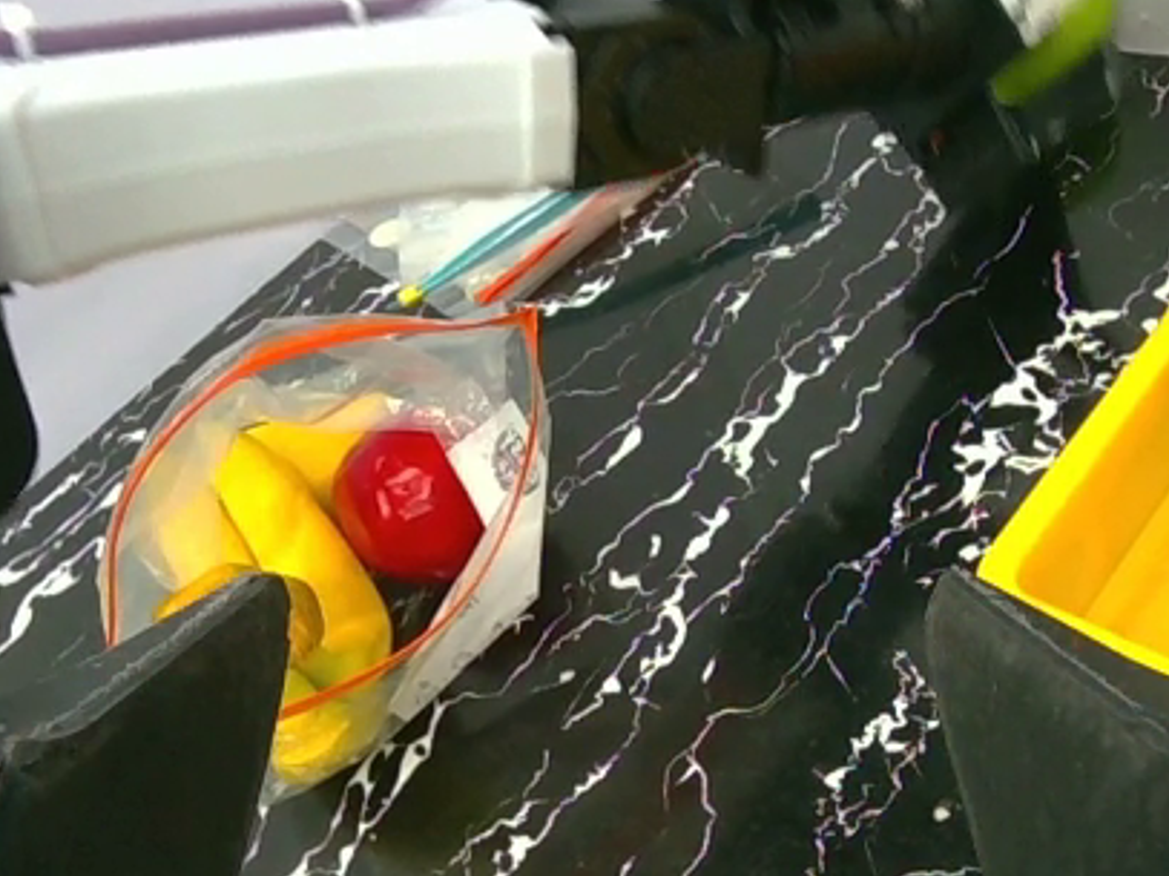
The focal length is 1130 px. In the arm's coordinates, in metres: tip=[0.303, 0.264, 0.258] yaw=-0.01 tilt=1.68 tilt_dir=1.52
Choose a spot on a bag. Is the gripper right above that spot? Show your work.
Bag: at (354, 458)
Spot straight below the gripper: below the picture
Gap right in the picture ~ -0.177 m
Gap up in the picture ~ 0.257 m
Picture right, in the arm's axes = (cos(yaw), sin(yaw)) = (cos(-0.01), sin(-0.01)) = (1.000, -0.010)
Picture up, in the arm's axes = (-sin(yaw), cos(yaw)) = (0.010, 1.000)
Move = gap right * picture right + gap up * picture up = -0.177 * (1.000, -0.010) + 0.257 * (0.010, 1.000) = (-0.174, 0.259) m
New position = tip + move = (0.303, 0.264) + (-0.174, 0.259) = (0.129, 0.523) m
Distance to move = sqrt((-0.174)**2 + 0.259**2) = 0.312 m
Lined up (within 0.02 m)? 0.312 >= 0.02, so no
